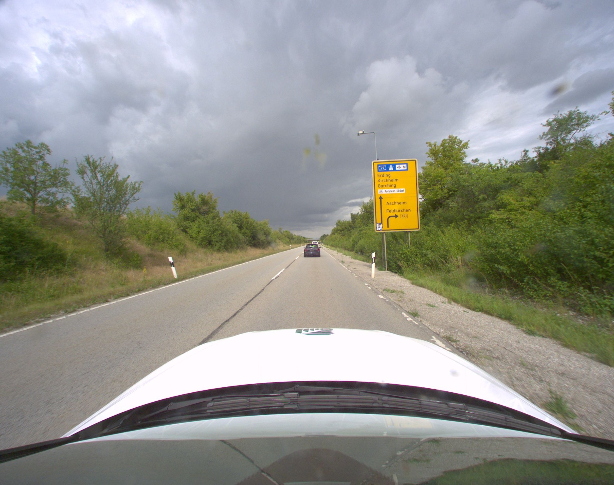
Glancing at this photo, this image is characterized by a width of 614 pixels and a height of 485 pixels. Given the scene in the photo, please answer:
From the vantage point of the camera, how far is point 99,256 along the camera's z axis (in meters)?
11.3

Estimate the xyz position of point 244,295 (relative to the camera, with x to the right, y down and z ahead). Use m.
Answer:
(-1.94, 1.55, 6.64)

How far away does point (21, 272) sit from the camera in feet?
25.7

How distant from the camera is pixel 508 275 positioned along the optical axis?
6599mm

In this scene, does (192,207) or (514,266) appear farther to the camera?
(192,207)

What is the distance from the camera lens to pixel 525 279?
605cm

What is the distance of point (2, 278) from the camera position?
287 inches

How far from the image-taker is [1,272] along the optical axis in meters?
7.23

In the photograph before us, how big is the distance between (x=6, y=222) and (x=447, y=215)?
62.4 ft

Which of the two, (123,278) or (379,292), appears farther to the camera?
(123,278)

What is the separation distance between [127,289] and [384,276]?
9.98 metres

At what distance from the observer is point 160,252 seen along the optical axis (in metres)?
15.8

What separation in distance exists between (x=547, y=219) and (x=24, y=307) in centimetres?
1522

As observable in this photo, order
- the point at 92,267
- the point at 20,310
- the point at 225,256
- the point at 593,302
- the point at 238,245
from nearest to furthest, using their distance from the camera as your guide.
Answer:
the point at 593,302 → the point at 20,310 → the point at 92,267 → the point at 225,256 → the point at 238,245

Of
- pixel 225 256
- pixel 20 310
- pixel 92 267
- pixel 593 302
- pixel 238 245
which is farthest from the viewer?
pixel 238 245

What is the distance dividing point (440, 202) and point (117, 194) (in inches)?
782

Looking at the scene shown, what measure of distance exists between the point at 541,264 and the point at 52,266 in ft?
52.3

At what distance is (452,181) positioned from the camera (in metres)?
12.4

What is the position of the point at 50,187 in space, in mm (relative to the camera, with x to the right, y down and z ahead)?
(-11977, -2413, 10537)

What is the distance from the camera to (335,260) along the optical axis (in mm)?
19131

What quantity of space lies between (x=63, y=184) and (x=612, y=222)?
66.6 ft

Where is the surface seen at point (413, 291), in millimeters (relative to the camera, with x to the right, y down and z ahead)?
(3157, 1544, 7071)
